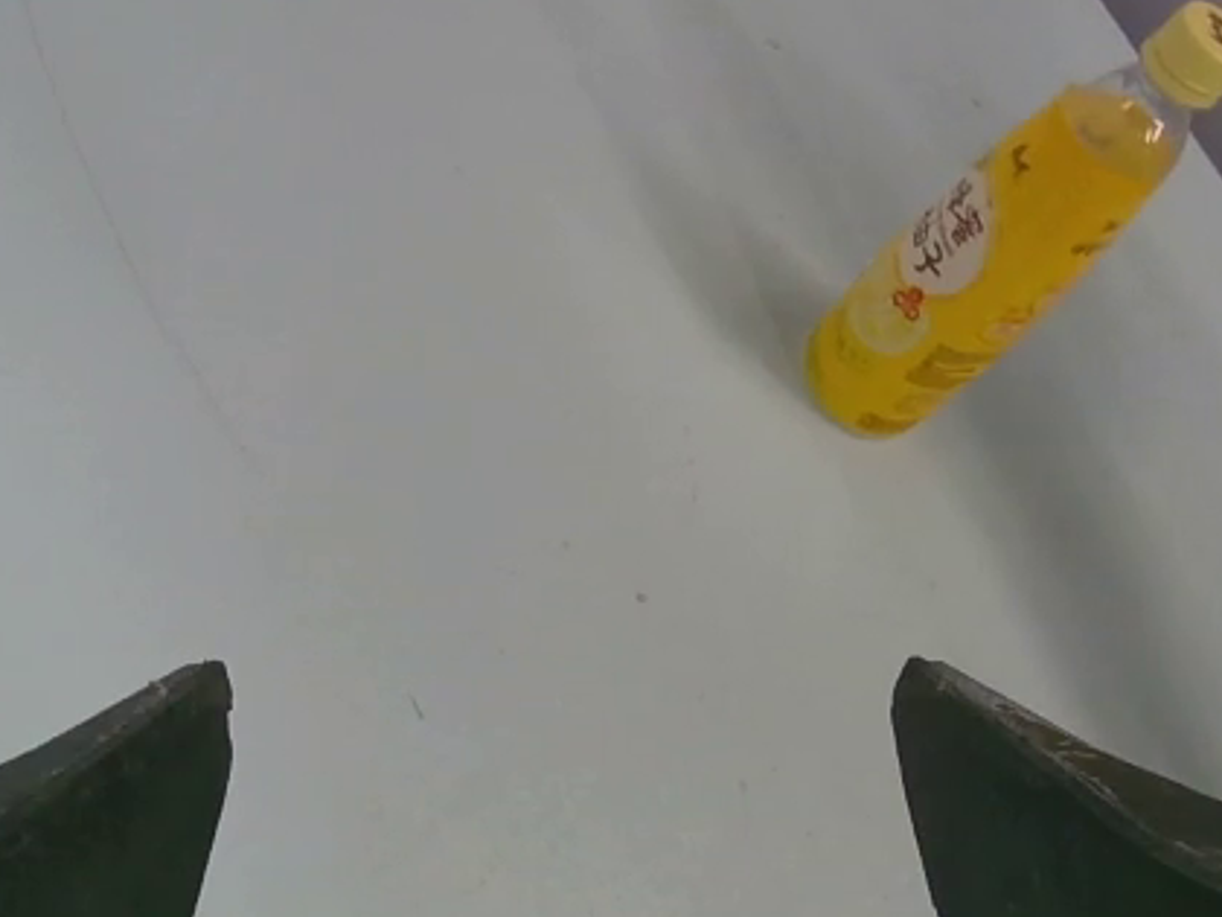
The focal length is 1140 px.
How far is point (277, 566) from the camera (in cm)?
42.0
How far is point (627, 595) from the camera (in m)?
0.46
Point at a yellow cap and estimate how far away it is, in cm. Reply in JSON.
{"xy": [1200, 50], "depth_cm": 36.2}
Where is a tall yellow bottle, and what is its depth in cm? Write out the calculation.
Location: (987, 260)
Endpoints: (981, 162), (1084, 272)
Size in pixels = √((1084 − 981)² + (272 − 162)²) = 151 px
Physical size ≈ 5.9 cm
Depth = focal length × physical size / size in pixels = 1140 × 5.9 / 151 = 44.5 cm
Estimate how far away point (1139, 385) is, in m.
0.61
